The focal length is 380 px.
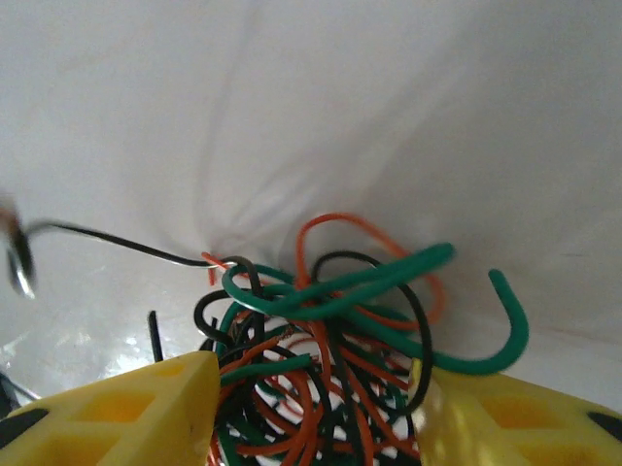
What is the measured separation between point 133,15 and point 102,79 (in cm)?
2.6

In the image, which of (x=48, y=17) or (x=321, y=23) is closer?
(x=321, y=23)

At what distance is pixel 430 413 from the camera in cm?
7.9

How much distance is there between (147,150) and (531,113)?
0.368 feet

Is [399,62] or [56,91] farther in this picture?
[56,91]

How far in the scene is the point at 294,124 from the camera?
10.1 cm

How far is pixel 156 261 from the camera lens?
0.497ft

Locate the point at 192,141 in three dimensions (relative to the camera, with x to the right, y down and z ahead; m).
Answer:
(-0.036, -0.028, 0.118)

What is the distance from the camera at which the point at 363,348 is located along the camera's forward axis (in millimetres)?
106

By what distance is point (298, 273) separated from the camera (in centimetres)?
11.8

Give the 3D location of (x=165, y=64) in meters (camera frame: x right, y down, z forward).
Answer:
(-0.042, -0.049, 0.111)

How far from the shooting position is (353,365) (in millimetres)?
104

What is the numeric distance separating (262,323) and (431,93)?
75 mm

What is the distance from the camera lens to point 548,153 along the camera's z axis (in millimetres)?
79

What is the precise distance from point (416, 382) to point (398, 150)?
54 millimetres

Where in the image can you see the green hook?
[523,330]

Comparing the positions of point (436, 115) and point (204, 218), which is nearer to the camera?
point (436, 115)

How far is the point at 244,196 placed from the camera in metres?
0.12

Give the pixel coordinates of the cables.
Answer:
[330, 359]
